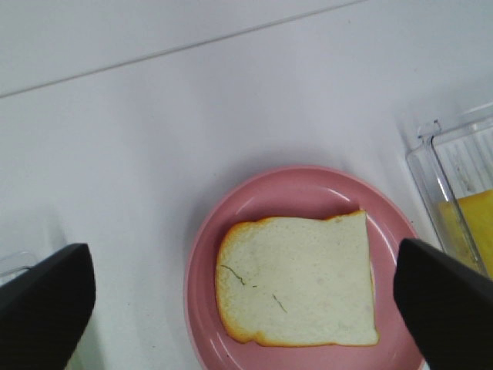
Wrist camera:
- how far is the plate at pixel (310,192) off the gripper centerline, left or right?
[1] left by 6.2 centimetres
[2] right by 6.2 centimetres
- 2
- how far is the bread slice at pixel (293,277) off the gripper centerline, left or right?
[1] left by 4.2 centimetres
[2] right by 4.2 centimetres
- 2
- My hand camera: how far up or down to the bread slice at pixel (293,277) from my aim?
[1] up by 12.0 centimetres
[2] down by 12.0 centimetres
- 2
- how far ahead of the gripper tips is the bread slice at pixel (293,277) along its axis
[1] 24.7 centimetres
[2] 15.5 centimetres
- 2
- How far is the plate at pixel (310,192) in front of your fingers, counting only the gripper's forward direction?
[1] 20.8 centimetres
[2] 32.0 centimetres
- 1
